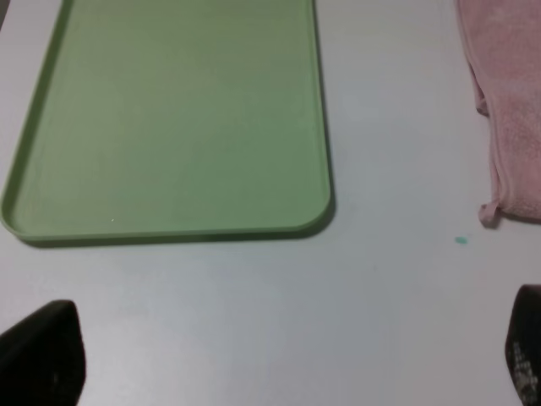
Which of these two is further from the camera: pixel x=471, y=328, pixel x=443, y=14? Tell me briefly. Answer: The more distant is pixel x=443, y=14.
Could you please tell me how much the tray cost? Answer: I'm sorry, but the tray's price can't be told from this photo.
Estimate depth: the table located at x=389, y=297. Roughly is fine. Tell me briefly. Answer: 36 cm or so.
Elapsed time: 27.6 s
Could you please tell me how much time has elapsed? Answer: The elapsed time is 27.6 s.
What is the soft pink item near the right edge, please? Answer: A cloth or towel.
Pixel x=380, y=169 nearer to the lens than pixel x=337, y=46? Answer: yes
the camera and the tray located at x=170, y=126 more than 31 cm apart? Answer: yes
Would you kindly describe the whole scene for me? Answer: A pale tabletop is seen from above, with an empty green tray at the upper left and a pink cloth at the upper right. Dark shapes, probably parts of the gripper, show at the lower left and right edges. There is also a tiny teal mark on the surface near the cloth.
